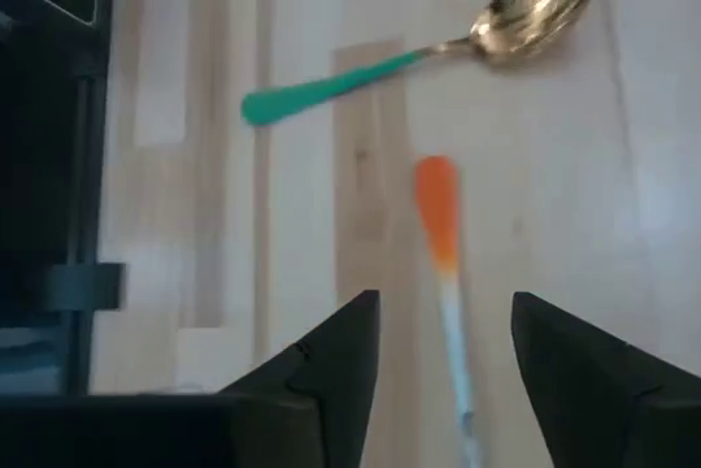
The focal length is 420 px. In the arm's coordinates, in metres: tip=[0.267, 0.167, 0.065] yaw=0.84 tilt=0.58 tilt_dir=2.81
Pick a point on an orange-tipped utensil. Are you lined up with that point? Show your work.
Orange-tipped utensil: at (436, 173)
Spot straight below the gripper: (476, 309)
Error right in the picture ≈ -0.017 m
Error up in the picture ≈ 0.060 m
Picture right, in the arm's axes = (cos(yaw), sin(yaw)) = (cos(0.84), sin(0.84)) = (0.667, 0.745)
Picture up, in the arm's axes = (-sin(yaw), cos(yaw)) = (-0.745, 0.667)
Move = error right * picture right + error up * picture up = -0.017 * (0.667, 0.745) + 0.060 * (-0.745, 0.667) = (-0.056, 0.027) m
New position = tip + move = (0.267, 0.167) + (-0.056, 0.027) = (0.211, 0.194) m
Distance to move = sqrt((-0.056)^2 + 0.027^2) = 0.062 m
Lined up (within 0.02 m)? 0.062 >= 0.02, so no
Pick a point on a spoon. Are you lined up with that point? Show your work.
Spoon: at (517, 26)
Spot straight below the gripper: (476, 309)
Error right in the picture ≈ 0.022 m
Error up in the picture ≈ 0.119 m
Picture right, in the arm's axes = (cos(yaw), sin(yaw)) = (cos(0.84), sin(0.84)) = (0.667, 0.745)
Picture up, in the arm's axes = (-sin(yaw), cos(yaw)) = (-0.745, 0.667)
Move = error right * picture right + error up * picture up = 0.022 * (0.667, 0.745) + 0.119 * (-0.745, 0.667) = (-0.074, 0.096) m
New position = tip + move = (0.267, 0.167) + (-0.074, 0.096) = (0.193, 0.263) m
Distance to move = sqrt((-0.074)^2 + 0.096^2) = 0.121 m
Lined up (within 0.02 m)? 0.121 >= 0.02, so no
